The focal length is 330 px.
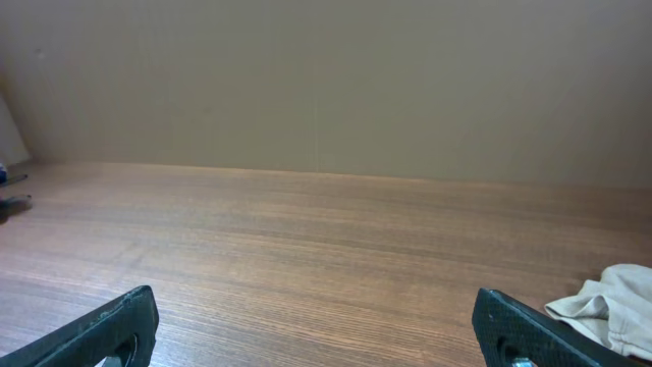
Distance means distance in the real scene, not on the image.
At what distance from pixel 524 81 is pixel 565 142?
122mm

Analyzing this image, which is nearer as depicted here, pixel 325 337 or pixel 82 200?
pixel 325 337

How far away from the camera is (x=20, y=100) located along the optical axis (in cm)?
81.0

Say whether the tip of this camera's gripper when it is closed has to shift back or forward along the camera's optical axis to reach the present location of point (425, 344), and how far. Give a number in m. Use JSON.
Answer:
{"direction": "forward", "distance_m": 0.200}

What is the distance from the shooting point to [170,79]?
0.665m

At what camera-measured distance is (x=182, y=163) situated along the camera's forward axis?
754 mm

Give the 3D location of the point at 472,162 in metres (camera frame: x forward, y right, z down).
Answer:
(0.572, 0.259, -0.034)

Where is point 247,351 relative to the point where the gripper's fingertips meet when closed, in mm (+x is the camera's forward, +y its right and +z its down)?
(206, -69, 119)

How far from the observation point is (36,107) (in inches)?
31.78

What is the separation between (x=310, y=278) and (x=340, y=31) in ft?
1.283

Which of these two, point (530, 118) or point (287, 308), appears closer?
point (287, 308)

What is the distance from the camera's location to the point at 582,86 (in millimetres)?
478

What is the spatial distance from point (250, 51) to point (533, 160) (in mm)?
521

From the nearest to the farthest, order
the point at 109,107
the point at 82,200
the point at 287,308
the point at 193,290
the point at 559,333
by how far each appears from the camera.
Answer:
the point at 559,333
the point at 287,308
the point at 193,290
the point at 82,200
the point at 109,107

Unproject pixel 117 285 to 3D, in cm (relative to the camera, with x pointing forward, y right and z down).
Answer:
(39.3, -24.6, 12.4)

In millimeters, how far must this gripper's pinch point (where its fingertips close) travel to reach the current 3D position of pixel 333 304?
267

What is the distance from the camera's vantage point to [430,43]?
508 mm

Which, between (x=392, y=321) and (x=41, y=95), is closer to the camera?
(x=392, y=321)

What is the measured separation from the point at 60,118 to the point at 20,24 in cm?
20.6

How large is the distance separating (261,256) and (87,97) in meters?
0.629

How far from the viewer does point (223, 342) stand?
1.021 ft

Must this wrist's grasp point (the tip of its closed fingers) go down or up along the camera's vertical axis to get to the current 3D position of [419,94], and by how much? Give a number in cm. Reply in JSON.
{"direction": "up", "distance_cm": 18.0}

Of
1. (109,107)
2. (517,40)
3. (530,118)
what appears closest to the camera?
(517,40)

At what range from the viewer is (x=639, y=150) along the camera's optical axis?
495 millimetres

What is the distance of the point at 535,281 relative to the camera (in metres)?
0.356

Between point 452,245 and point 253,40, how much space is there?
0.469 meters

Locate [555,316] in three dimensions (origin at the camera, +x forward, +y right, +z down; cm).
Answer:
(31.0, 22.0, 12.7)
